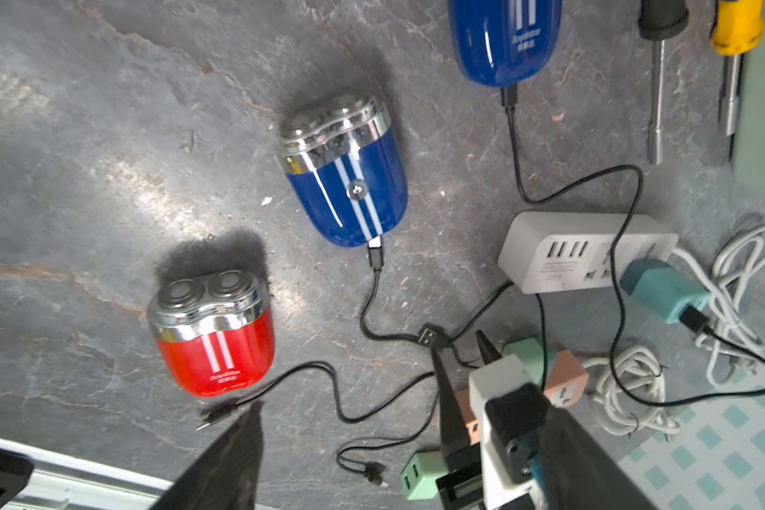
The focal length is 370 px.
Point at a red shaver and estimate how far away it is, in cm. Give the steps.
Location: (212, 338)
Edges: (203, 275), (222, 395)
Size in pixels = sqrt((222 - 203)^2 + (395 - 275)^2) = 121 px
Physical size ≈ 6.6 cm
Distance = focal length * physical size / size in pixels = 370 * 6.6 / 121 = 20.2 cm
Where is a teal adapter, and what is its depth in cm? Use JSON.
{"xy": [663, 293], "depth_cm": 28.1}
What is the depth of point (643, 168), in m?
0.302
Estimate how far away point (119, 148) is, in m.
0.163
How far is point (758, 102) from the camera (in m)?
0.275
